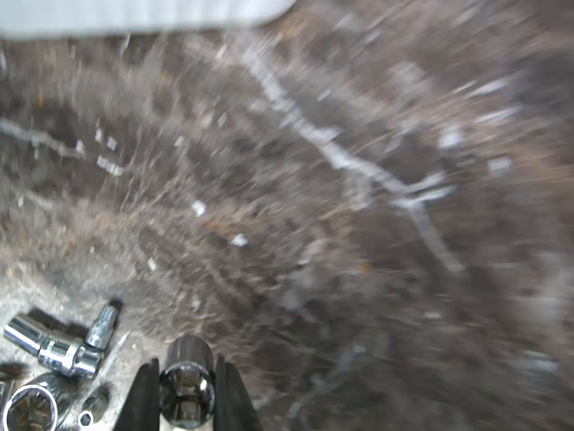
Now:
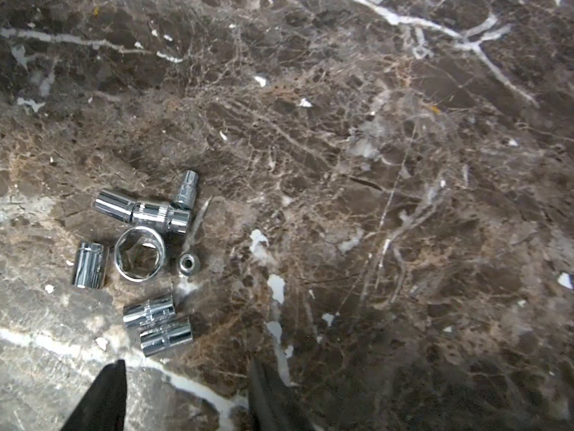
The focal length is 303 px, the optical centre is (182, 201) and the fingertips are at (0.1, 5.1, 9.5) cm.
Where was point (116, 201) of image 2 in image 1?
[27, 331]
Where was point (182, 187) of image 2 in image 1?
[97, 325]
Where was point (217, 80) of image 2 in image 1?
[155, 201]
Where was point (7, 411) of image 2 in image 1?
out of view
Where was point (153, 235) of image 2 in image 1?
[48, 396]
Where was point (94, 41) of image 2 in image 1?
[34, 136]
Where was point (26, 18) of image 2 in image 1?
out of view
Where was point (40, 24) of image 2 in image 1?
out of view
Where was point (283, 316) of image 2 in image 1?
out of view
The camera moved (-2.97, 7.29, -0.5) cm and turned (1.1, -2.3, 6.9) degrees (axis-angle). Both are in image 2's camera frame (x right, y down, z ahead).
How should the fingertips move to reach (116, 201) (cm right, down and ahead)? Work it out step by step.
Match in image 1: (27, 331)
Lens distortion: small
Without the rotation = (27, 331) rotated by (-1.1, 2.3, -6.9) degrees = (57, 352)
Parallax in y = 352 - 201 = 151 px
Pixels from centre = 352 - 201 = 151 px
Depth = (focal length * move down - pixels from centre * move ahead) / parallax = (303 * 7.29 - 151 * (-0.5)) / 151 = (2208.87 - (-75.5)) / 151 = 2284.37 / 151 = 15.1 cm
Right of the camera = (x - centre x) * depth / focal length = (116 - 182) * 15.1 / 303 = -3.3 cm
Down from the camera = (y - centre y) * depth / focal length = (201 - 201) * 15.1 / 303 = 0.0 cm
From the fingertips = (right, down, depth) - fingertips = (-3.3, 0.0, 15.1) - (0.1, 5.1, 9.5) = (-3.4, -5.1, 5.6) cm
Is that point where the fingertips would close? no
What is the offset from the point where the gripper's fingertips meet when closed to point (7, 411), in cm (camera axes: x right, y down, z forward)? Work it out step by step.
Match in image 1: out of view, so can't triangulate
Depth by eye: about 14.9 cm
Right of the camera: about -8.7 cm
Down from the camera: about 9.7 cm
From the fingertips = (right, down, depth) - fingertips = (-8.7, 9.7, 14.9) - (0.1, 5.1, 9.5) = (-8.8, 4.6, 5.4) cm
Is that point where the fingertips would close? no
